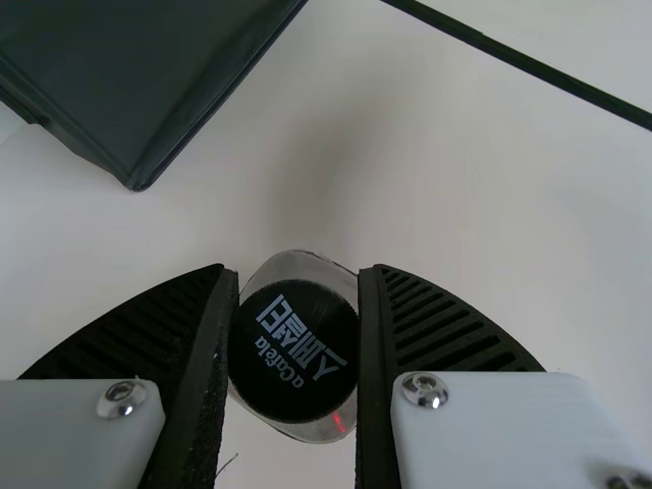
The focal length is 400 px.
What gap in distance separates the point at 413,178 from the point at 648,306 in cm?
19.6

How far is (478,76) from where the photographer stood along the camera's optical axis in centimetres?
34.8

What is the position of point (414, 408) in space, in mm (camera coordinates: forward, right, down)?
(66, 15, 28)

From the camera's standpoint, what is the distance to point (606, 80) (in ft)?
1.132

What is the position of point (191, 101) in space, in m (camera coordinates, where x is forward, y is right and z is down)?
(0.316, -0.108, -0.109)

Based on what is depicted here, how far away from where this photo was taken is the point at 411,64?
13.87 inches

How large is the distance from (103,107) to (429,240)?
247 millimetres

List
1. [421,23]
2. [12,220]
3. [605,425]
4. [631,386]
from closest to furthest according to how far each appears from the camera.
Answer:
[605,425]
[631,386]
[12,220]
[421,23]

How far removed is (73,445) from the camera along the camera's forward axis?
59 mm

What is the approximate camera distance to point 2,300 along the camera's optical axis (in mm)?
298

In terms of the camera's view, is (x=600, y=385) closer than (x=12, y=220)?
Yes

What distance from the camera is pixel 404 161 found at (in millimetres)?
325

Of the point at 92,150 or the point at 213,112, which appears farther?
the point at 213,112

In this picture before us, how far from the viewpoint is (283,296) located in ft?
0.358

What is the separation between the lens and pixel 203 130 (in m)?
0.336

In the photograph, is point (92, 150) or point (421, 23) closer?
point (92, 150)

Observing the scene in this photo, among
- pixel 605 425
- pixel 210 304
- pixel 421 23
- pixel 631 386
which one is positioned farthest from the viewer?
pixel 421 23

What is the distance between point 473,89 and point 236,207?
0.227 meters

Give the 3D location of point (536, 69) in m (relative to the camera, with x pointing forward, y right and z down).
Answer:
(0.349, 0.187, -0.150)

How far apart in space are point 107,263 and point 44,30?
163mm

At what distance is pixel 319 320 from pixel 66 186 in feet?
1.012

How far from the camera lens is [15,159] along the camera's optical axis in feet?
1.087

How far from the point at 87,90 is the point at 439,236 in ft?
0.853
